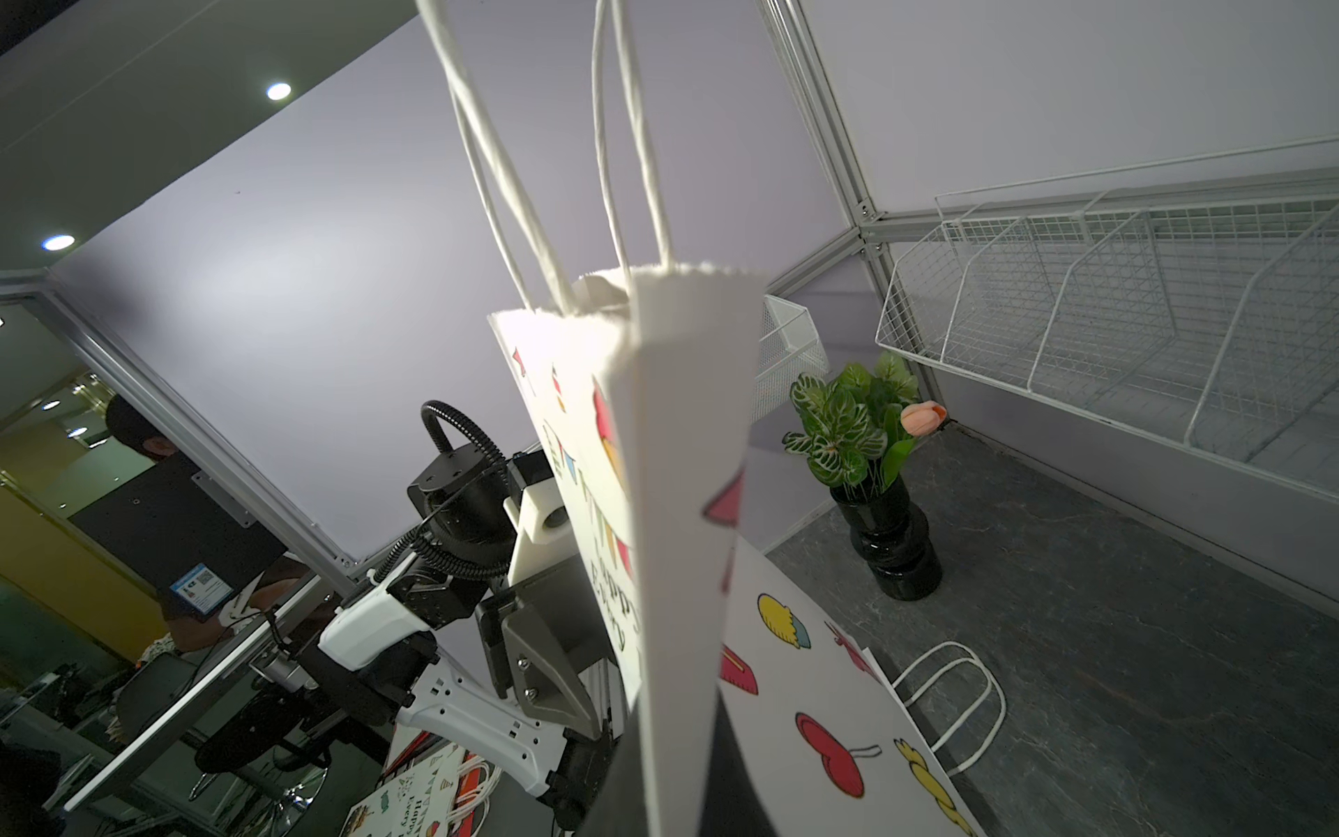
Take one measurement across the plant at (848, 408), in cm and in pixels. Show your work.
Actual size ≈ 14.6 cm
Edges: (812, 376), (904, 460)
Apparent size = √((904 − 812)² + (460 − 376)²) = 125 px
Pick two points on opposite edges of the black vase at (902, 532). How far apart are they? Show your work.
Actual size ≈ 10.0 cm
Edges: (856, 551), (928, 522)
Apparent size = √((928 − 856)² + (551 − 522)²) = 78 px
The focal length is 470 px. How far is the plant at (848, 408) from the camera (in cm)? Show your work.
Depth = focal length × actual size ÷ apparent size = 470 × 14.6 ÷ 125 = 54.9 cm
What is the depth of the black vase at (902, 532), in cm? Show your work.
Depth = focal length × actual size ÷ apparent size = 470 × 10.0 ÷ 78 = 60.3 cm
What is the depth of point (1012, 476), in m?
0.714
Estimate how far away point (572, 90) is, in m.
0.659
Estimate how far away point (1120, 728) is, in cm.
44.5
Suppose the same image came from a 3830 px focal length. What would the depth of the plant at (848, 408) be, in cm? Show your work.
Depth = focal length × actual size ÷ apparent size = 3830 × 14.6 ÷ 125 = 447.3 cm
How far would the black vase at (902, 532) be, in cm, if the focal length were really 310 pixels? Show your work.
Depth = focal length × actual size ÷ apparent size = 310 × 10.0 ÷ 78 = 39.7 cm
